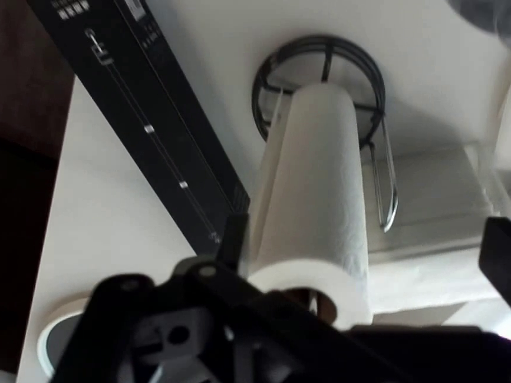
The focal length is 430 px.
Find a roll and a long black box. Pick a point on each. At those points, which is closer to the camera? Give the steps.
Roll: at (307, 255), depth ≈ 26.4 cm
Long black box: at (88, 5), depth ≈ 43.6 cm
Comparison: 26.4 < 43.6
Closer to the camera: roll
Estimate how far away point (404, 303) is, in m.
0.475
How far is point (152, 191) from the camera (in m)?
0.650
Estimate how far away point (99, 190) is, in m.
0.661
